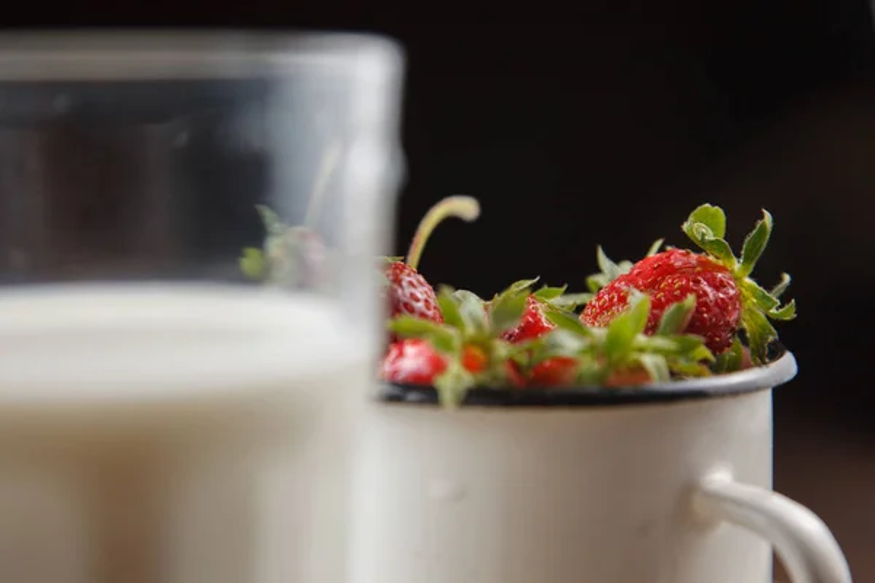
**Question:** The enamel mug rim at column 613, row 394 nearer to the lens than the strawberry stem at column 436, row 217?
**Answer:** yes

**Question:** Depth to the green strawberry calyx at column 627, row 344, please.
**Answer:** approx. 37.1 centimetres

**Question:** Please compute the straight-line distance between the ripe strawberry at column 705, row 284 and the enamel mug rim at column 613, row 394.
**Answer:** approx. 5.3 centimetres

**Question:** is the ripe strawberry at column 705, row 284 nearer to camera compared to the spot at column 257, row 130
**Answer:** no

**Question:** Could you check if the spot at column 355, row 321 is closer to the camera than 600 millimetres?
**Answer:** yes

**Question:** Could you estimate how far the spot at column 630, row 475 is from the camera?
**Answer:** approx. 37.0 centimetres

